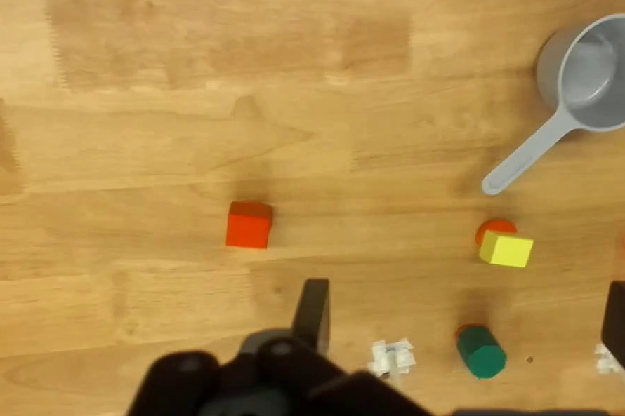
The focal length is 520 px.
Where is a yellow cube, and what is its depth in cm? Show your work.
Position in the image: (505, 249)
Edges: (481, 244), (529, 254)
Apparent size = sqrt((529 - 481)^2 + (254 - 244)^2) = 49 px
Actual size: about 4.3 cm
Distance = focal length * actual size / apparent size = 520 * 4.3 / 49 = 45.6 cm
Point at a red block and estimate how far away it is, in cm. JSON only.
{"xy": [250, 217], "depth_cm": 40.7}
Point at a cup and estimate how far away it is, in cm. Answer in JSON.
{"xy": [602, 57], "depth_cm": 43.8}
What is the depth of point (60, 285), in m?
0.453
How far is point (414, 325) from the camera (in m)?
0.521
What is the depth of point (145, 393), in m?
0.098
